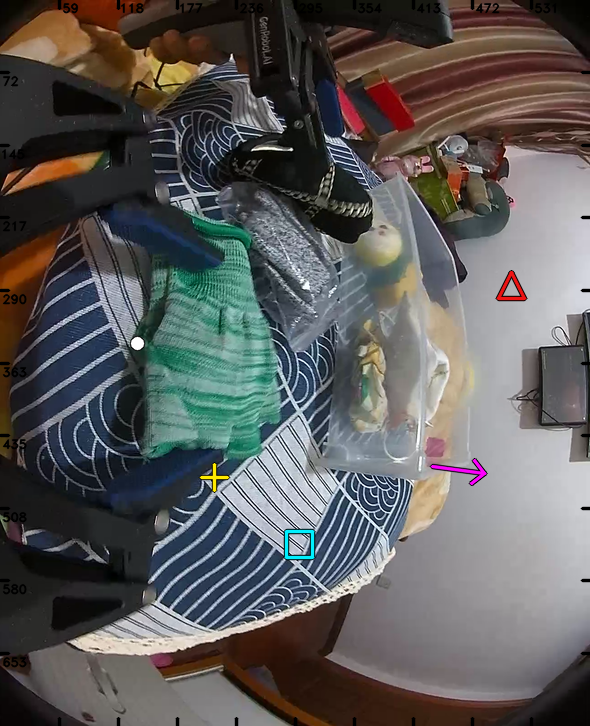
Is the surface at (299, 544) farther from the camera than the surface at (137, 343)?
Yes.
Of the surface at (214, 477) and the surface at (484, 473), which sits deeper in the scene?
The surface at (484, 473).
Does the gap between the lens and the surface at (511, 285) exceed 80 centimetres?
Yes.
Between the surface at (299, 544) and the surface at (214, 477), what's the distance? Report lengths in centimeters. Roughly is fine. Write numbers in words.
Eight centimetres.
